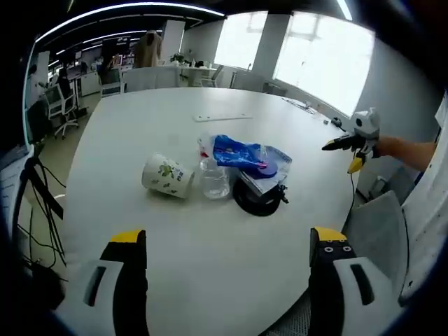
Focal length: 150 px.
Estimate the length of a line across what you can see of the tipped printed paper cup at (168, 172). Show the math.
True span: about 5.9 cm
Edges: (162, 193), (172, 160)
Span in pixels = sqrt((172 - 162)^2 + (193 - 160)^2) = 34 px
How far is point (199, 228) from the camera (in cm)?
22.9
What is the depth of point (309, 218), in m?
0.288
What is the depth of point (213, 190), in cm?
27.2
